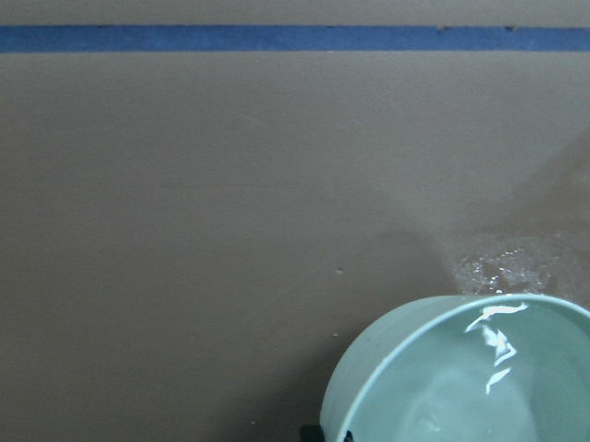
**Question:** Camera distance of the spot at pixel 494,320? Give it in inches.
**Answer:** The spot at pixel 494,320 is at a depth of 7.0 in.

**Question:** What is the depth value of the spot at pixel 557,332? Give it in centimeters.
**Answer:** In this image, the depth of the spot at pixel 557,332 is roughly 17.6 cm.

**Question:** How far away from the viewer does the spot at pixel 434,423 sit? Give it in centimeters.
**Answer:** The distance between the lens and the spot at pixel 434,423 is 18.4 cm.

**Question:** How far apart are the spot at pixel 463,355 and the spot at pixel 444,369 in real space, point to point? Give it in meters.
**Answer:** A straight line from the spot at pixel 463,355 to the spot at pixel 444,369 would be 0.010 m long.

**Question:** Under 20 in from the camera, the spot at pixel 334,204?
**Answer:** yes

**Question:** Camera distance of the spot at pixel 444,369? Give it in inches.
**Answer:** The estimated depth of the spot at pixel 444,369 from the camera is 7.1 in.

